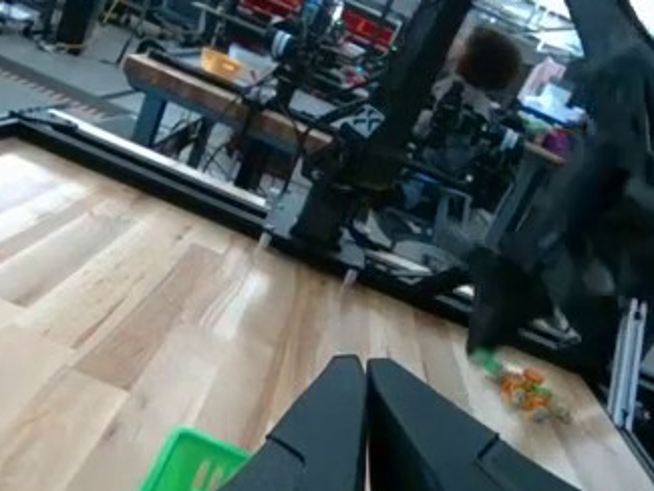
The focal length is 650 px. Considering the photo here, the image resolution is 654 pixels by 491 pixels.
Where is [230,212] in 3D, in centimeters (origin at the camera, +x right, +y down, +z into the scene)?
(-11.3, -3.8, 76.0)

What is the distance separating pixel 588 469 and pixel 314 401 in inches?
21.87

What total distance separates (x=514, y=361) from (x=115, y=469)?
1.700ft

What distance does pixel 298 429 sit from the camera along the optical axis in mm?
75

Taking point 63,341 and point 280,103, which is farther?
point 280,103

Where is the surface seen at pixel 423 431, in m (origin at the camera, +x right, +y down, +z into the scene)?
(0.011, 0.022, 0.075)

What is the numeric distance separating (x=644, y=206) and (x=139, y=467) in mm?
402

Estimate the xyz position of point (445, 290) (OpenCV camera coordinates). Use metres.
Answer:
(0.140, 0.054, 0.775)

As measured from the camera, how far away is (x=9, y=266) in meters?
0.471

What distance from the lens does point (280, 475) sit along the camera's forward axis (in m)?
0.064

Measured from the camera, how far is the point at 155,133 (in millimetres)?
1855

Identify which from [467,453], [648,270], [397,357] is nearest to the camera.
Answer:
[467,453]

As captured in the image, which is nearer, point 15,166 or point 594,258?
point 594,258

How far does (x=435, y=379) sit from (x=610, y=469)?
0.174m

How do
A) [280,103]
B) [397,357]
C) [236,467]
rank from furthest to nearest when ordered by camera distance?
1. [280,103]
2. [397,357]
3. [236,467]

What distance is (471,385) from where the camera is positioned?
0.625m

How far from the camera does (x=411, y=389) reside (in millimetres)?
89

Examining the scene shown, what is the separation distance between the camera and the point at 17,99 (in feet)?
12.533

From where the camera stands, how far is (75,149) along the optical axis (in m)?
0.747

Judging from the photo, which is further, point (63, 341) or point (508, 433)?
point (508, 433)

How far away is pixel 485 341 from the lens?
0.584 metres

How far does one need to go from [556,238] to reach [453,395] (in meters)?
0.168

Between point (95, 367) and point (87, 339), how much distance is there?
1.24 inches
